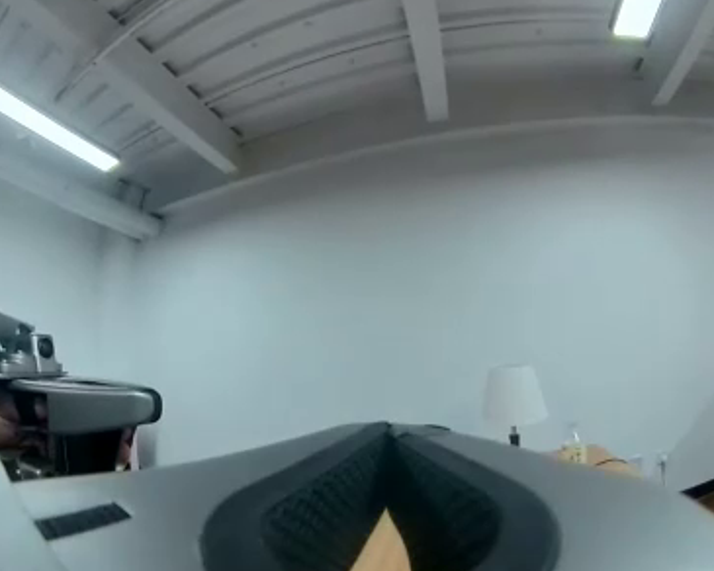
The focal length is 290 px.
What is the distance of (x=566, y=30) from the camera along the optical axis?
1.038 meters

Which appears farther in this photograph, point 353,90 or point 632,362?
point 353,90

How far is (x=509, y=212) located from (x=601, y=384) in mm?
974

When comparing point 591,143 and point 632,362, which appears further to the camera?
point 591,143

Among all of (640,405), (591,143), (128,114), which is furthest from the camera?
(128,114)

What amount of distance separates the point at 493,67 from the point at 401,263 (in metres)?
1.284

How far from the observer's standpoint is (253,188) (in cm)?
201.7

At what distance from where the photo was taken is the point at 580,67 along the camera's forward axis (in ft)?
4.001

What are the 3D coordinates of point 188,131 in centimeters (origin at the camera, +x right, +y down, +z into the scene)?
(-102.9, -91.0, 155.2)

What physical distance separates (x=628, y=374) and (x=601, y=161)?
1128 mm

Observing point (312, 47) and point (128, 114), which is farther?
point (128, 114)

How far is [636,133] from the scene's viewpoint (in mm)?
1150

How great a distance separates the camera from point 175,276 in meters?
2.161

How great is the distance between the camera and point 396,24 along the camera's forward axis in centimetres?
117.5

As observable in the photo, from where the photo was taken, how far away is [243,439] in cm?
171.8

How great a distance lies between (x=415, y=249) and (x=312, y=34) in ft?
4.136

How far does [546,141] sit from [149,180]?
10.448 feet

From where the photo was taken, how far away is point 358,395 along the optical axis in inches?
59.75

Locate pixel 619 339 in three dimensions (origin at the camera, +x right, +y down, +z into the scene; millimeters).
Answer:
(1244, 272, 1101)

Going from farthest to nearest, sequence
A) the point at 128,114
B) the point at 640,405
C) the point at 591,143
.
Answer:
the point at 128,114 > the point at 591,143 > the point at 640,405

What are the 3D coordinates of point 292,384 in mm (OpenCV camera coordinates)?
(-375, 568, 1661)

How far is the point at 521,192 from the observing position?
1366 millimetres

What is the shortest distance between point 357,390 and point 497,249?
1.031m
